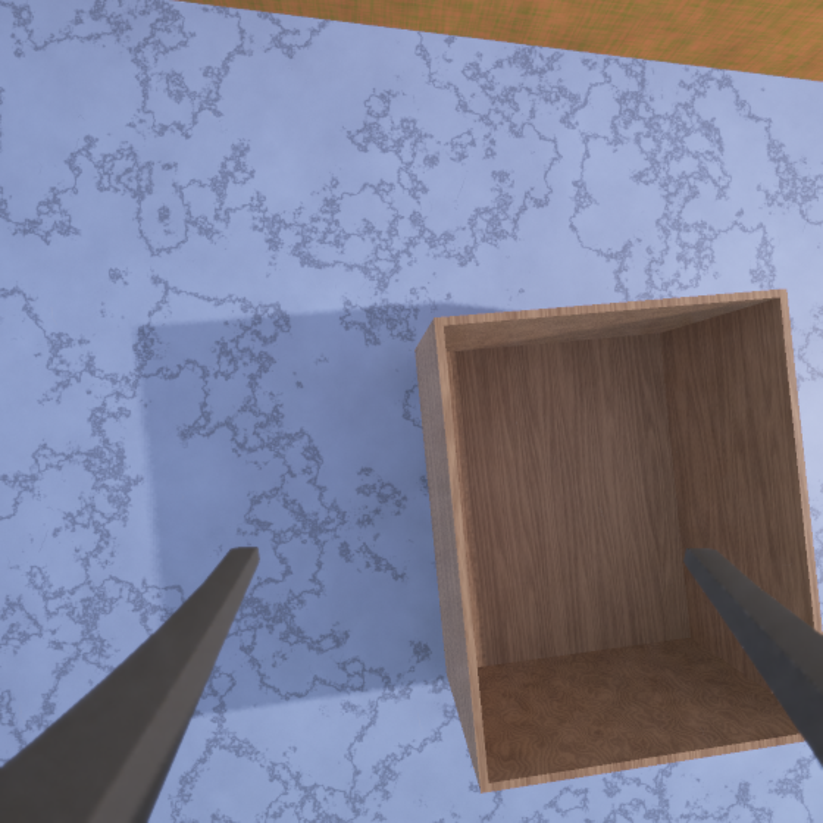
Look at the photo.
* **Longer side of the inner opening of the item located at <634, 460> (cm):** 25.0
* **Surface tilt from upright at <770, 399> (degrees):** 0
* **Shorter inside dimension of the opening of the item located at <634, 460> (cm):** 19.7
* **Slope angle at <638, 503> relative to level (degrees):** 0
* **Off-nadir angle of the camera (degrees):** 5
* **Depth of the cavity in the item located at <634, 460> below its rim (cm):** 12.1
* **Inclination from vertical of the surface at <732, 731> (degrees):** 0
